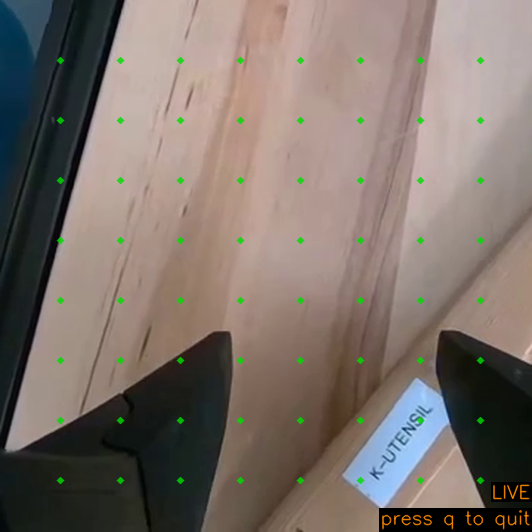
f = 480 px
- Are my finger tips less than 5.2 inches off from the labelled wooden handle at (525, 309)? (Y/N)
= Y.
